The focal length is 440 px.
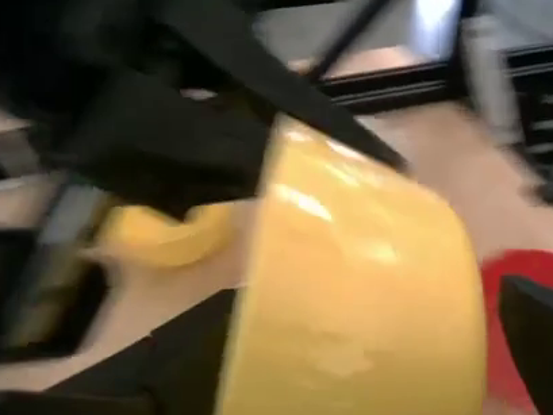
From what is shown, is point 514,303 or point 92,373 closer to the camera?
point 92,373

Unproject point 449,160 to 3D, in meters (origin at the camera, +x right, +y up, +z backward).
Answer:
(0.191, 0.052, -0.463)

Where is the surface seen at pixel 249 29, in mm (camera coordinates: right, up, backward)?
(-7, 51, -128)

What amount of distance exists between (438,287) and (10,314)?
0.116m

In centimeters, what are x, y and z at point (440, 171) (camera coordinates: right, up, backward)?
(17.5, 3.9, -45.0)

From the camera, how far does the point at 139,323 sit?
351 mm

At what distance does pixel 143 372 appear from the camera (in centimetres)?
6.5

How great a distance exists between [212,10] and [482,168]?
0.401 m

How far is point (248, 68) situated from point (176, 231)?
10.24 inches

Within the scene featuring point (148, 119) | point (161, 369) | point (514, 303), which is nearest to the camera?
point (161, 369)

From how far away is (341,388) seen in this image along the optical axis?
70 mm

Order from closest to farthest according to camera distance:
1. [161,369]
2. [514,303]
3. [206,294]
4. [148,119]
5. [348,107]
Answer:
1. [161,369]
2. [514,303]
3. [148,119]
4. [206,294]
5. [348,107]

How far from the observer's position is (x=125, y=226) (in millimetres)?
409

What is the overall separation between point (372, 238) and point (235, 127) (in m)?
0.059

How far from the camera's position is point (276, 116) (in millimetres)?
124

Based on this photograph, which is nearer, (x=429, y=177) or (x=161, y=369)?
(x=161, y=369)

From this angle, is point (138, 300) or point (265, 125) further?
point (138, 300)

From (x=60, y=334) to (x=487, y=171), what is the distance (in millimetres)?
422

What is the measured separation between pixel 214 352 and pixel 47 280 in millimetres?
79

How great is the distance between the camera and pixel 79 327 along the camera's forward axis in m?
0.156

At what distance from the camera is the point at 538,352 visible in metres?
0.082

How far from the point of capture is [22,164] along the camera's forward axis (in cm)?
50.7

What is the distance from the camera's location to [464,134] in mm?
495
